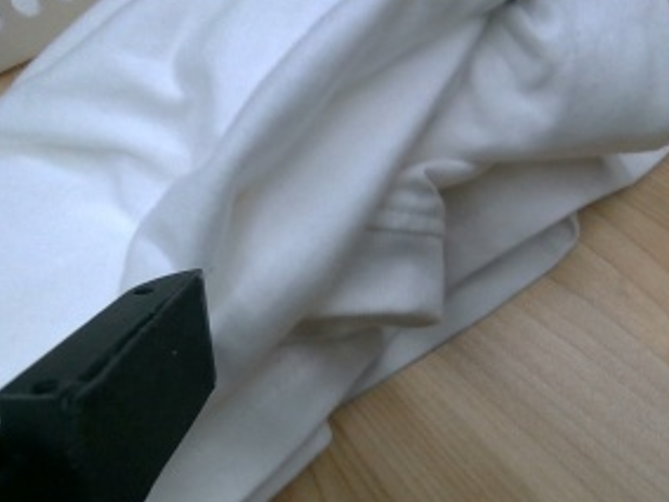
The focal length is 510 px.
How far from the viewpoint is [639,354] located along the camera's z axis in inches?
5.45

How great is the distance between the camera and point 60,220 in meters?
0.112

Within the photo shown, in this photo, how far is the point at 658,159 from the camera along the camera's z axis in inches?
6.61

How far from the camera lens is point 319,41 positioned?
0.096 metres

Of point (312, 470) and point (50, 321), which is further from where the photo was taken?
point (312, 470)

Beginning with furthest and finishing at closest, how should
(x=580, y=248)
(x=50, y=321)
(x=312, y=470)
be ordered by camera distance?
(x=580, y=248)
(x=312, y=470)
(x=50, y=321)

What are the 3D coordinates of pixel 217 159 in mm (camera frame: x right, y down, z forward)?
(-21, -17, 99)

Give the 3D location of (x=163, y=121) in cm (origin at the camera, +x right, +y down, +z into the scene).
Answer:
(-3.9, -3.0, 12.4)

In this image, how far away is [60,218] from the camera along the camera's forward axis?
0.369 ft

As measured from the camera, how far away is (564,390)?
0.447ft

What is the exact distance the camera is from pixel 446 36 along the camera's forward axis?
0.105 m

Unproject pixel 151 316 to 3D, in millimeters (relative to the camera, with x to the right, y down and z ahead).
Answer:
(-24, 9, 72)

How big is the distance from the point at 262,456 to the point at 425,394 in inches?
1.90

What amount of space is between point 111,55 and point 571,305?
0.450 feet

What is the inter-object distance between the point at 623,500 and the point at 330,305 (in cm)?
9.1

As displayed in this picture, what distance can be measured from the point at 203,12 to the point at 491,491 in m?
0.137

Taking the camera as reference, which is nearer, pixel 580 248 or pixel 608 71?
pixel 608 71

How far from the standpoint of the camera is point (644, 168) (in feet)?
0.541

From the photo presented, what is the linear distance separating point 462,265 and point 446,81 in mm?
55

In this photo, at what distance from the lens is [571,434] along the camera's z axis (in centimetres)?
13.1

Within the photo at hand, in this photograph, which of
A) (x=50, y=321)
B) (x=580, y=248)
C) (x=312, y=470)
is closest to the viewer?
(x=50, y=321)

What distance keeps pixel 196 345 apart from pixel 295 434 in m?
0.046

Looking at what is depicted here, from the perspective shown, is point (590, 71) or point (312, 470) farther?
point (312, 470)
